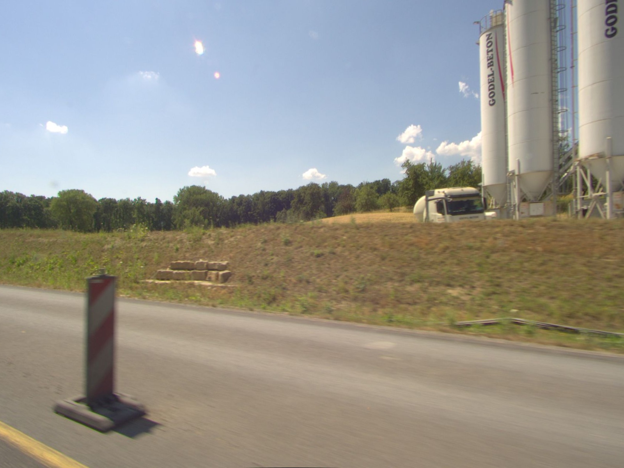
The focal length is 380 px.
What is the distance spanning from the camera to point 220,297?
1286 centimetres

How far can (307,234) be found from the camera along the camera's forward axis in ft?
49.6

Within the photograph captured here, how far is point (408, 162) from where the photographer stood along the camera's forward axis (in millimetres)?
78729

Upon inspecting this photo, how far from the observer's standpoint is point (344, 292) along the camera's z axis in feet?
37.6

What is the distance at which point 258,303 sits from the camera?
1199 cm

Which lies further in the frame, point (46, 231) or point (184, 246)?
point (46, 231)

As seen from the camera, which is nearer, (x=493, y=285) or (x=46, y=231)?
(x=493, y=285)

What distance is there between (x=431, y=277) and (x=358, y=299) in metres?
2.14

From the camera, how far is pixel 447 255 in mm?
11703

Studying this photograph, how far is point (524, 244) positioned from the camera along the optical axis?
11.1m

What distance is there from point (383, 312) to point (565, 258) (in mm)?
4894

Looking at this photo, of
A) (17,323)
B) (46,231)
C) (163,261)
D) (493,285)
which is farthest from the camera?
(46,231)

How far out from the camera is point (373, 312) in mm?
10218

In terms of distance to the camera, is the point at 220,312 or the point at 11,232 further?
the point at 11,232

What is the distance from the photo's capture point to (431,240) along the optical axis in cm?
1255

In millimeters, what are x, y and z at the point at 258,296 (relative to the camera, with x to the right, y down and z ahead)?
(-1749, 1958, 12354)

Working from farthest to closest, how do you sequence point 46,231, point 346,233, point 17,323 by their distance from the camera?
point 46,231
point 346,233
point 17,323

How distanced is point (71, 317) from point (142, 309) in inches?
62.5

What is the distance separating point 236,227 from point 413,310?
10292mm

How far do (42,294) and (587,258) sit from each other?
15278 mm

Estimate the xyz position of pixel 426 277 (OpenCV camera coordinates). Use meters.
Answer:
(3.24, 1.20, 11.06)

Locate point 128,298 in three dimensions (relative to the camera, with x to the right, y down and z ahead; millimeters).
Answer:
(-5374, 1811, 10911)

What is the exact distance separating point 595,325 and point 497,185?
25.8 m
